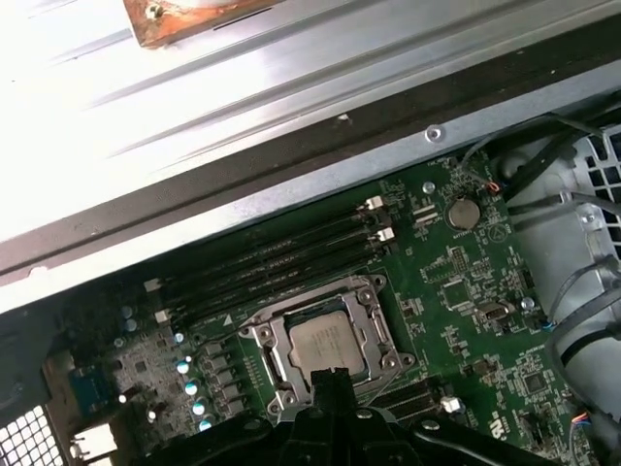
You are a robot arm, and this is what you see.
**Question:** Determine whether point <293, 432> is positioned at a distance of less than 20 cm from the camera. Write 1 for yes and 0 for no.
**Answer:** 1

